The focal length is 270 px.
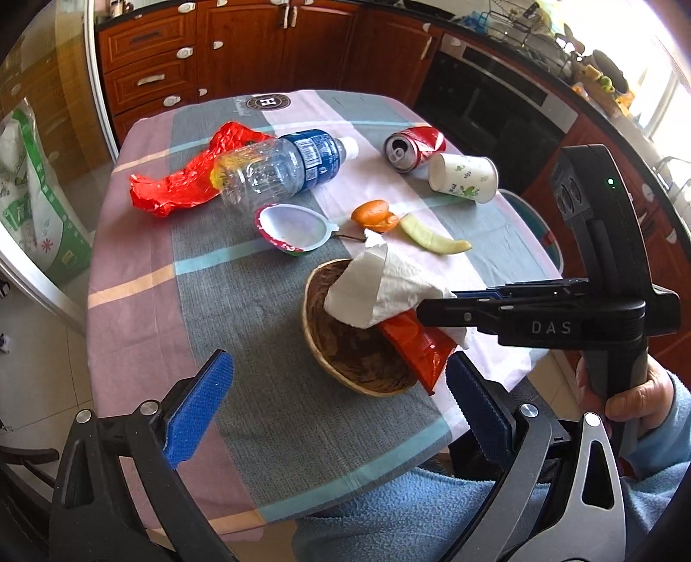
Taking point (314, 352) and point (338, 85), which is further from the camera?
point (338, 85)

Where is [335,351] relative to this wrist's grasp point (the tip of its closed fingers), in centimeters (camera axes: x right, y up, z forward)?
(-0.1, -1.6, 5.6)

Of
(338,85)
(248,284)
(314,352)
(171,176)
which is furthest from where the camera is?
(338,85)

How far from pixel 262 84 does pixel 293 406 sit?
135.4 centimetres

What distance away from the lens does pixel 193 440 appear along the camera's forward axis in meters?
0.07

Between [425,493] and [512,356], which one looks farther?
[512,356]

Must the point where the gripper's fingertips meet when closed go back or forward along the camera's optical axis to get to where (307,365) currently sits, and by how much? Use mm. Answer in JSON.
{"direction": "forward", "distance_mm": 57}

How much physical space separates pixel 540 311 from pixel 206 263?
9.44 inches

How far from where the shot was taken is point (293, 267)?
0.747ft

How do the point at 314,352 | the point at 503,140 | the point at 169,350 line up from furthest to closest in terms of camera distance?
the point at 503,140
the point at 169,350
the point at 314,352

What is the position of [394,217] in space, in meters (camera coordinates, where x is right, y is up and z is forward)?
(0.057, 0.062, 0.253)

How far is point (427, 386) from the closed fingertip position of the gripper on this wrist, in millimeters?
62

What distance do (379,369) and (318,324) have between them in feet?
0.18

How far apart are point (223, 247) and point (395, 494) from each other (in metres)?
0.27

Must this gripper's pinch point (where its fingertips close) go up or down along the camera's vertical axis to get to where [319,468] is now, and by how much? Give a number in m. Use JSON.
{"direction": "down", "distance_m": 0.094}

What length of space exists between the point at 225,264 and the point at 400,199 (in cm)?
21.3

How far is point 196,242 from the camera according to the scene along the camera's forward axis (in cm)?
22.1

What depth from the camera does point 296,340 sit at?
0.20 metres

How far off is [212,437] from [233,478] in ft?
0.11

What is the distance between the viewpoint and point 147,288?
18.8cm

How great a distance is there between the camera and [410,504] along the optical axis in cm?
16.4

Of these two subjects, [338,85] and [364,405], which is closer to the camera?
[364,405]

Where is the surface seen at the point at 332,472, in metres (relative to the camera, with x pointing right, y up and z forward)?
(-0.003, -0.133, 0.149)

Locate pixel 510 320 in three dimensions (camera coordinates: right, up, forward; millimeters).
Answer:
(82, -19, 106)

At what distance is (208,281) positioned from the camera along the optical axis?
205 millimetres

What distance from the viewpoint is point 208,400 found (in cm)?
8.5

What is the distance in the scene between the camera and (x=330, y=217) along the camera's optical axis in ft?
0.87
